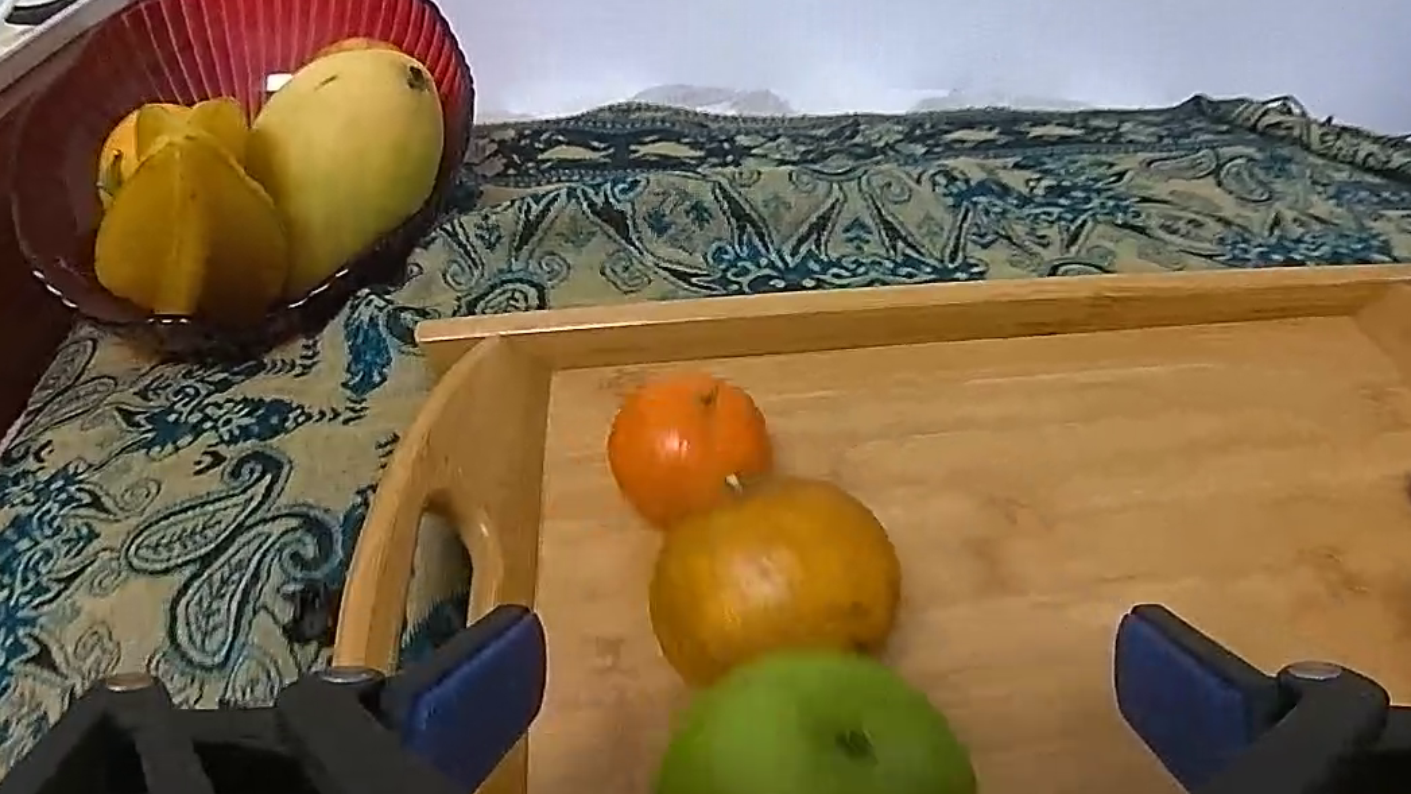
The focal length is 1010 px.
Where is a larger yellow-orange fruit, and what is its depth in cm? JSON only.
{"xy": [775, 578], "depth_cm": 20.0}
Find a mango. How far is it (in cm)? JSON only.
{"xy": [351, 158], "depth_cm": 34.7}
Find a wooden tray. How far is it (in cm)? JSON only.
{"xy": [1112, 306], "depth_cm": 34.5}
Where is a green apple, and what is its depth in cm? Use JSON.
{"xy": [816, 771], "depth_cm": 15.6}
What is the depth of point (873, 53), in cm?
62.6
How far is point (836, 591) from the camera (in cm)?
20.2
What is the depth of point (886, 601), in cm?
20.9
